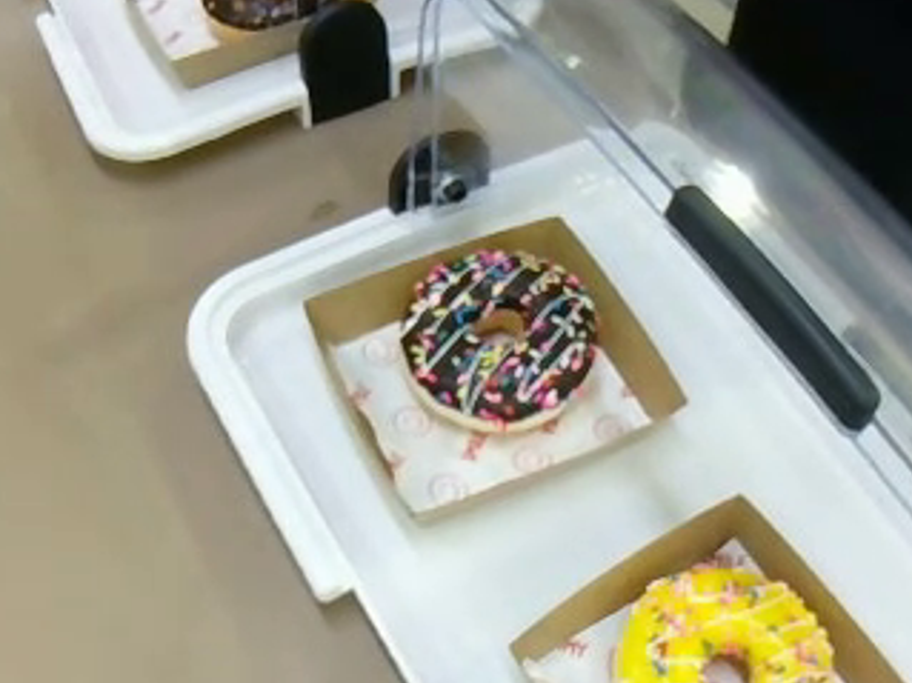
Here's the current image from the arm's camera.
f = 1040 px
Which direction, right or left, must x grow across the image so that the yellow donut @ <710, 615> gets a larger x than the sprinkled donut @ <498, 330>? Right
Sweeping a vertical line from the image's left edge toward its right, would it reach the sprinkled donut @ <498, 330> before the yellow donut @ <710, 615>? Yes
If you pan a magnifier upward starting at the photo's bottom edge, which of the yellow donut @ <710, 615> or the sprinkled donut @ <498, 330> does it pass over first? The yellow donut
